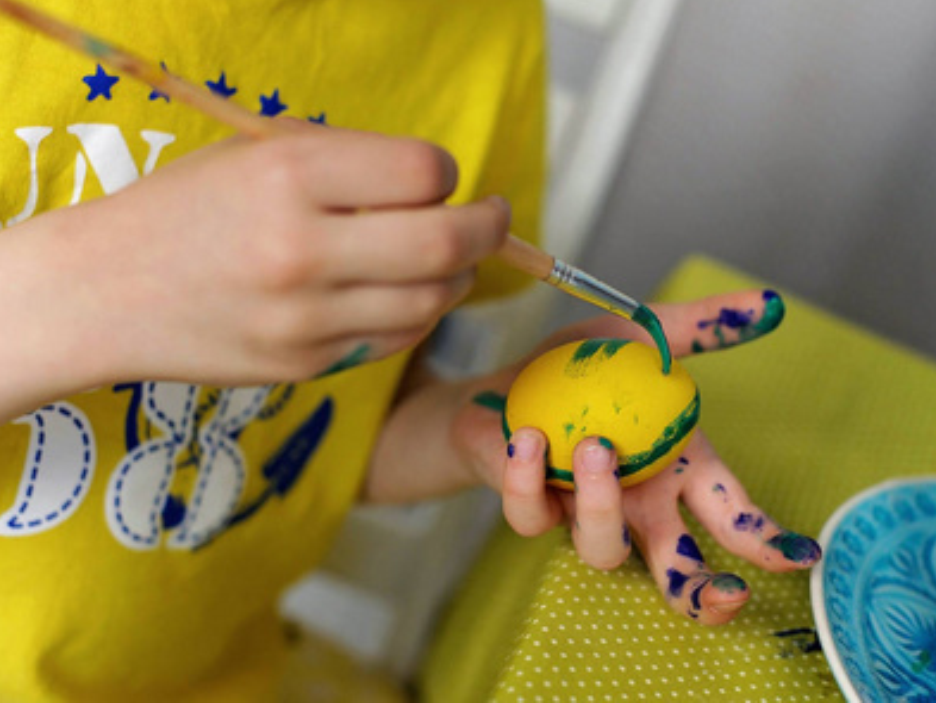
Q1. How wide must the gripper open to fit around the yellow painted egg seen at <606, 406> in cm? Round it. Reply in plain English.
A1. The width across the yellow painted egg seen at <606, 406> works out to 4 cm.

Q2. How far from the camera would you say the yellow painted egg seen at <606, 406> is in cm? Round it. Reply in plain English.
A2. The yellow painted egg seen at <606, 406> is at a depth of 45 cm.

